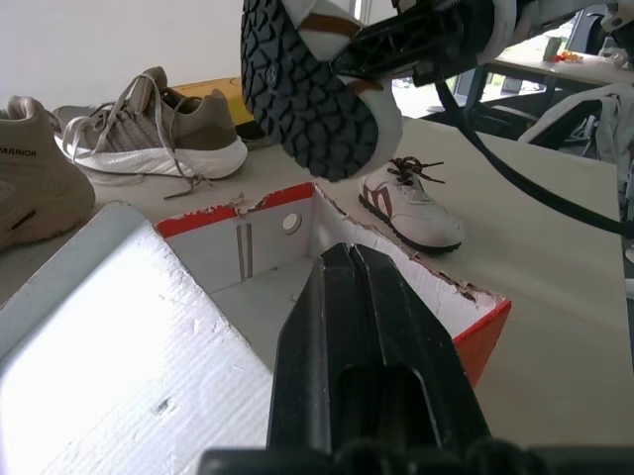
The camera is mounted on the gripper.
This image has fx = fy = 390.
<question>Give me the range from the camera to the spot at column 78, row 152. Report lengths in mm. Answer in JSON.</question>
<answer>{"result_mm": 438}</answer>
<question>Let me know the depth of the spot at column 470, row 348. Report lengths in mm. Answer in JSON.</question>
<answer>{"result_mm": 192}</answer>
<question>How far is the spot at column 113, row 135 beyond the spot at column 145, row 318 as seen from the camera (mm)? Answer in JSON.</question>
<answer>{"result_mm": 251}</answer>
